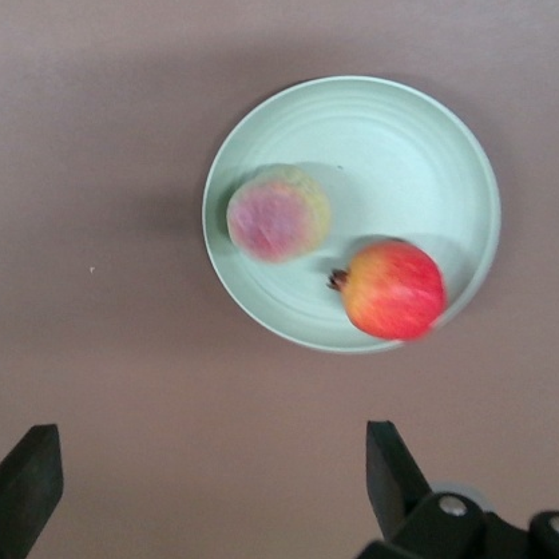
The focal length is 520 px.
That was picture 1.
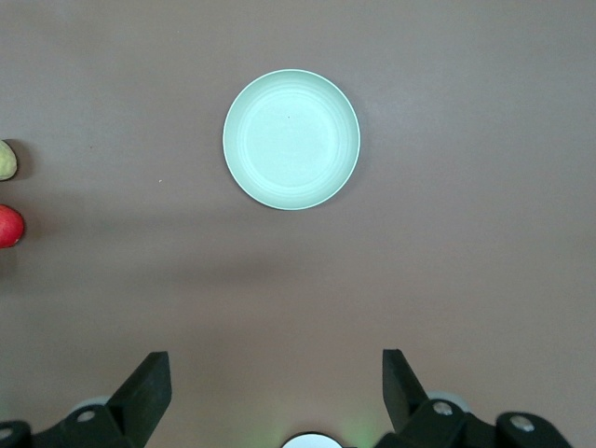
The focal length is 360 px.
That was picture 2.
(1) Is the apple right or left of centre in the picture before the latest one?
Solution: right
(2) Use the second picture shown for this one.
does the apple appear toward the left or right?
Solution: left
